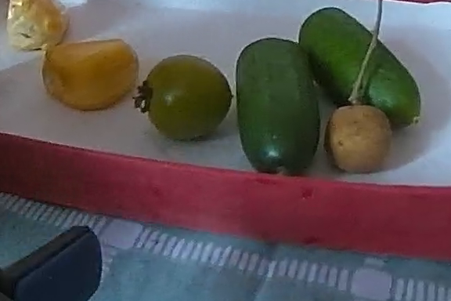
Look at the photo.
Prompt: If the small tan stemmed fruit at (358, 138) drifted to the left in the image, would it gain clearance from the round green fruit at (189, 97)?
(A) no
(B) yes
Response: (A) no

Prompt: A person stands opposite the camera, facing it. Is 'reach right from the round green fruit at (189, 97)' the right advice for getting the small tan stemmed fruit at (358, 138)?
(A) no
(B) yes
Response: (A) no

